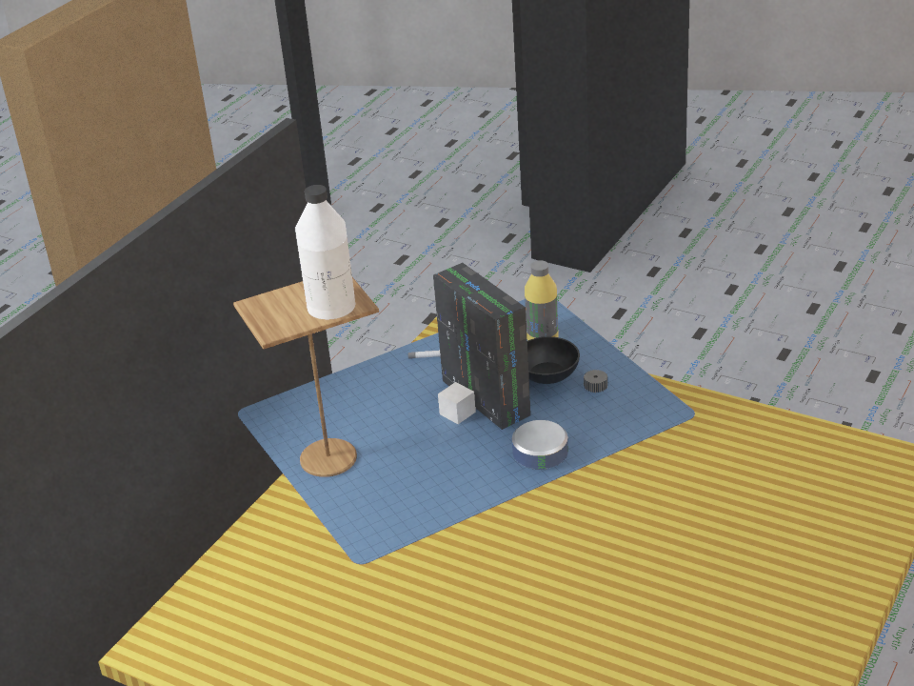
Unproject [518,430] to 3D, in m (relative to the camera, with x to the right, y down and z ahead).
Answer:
(0.094, 0.133, 2.260)

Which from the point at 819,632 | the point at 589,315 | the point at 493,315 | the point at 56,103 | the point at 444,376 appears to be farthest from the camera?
the point at 589,315

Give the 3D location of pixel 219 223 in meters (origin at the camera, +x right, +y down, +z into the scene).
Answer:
(-0.387, -0.195, 2.406)

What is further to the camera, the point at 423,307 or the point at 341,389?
the point at 423,307

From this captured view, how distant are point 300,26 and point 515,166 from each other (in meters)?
0.927

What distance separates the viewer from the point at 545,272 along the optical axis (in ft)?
7.979

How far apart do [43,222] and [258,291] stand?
4.598ft

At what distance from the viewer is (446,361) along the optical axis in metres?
2.396

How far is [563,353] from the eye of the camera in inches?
96.35

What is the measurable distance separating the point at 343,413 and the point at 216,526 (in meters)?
0.392

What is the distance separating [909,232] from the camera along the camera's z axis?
447.5 centimetres

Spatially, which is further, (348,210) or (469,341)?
(348,210)

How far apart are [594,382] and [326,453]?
17.58 inches

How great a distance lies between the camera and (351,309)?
6.898 feet

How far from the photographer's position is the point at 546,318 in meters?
2.468

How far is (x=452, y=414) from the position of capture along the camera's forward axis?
233.7cm

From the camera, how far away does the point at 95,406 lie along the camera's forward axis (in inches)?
88.28
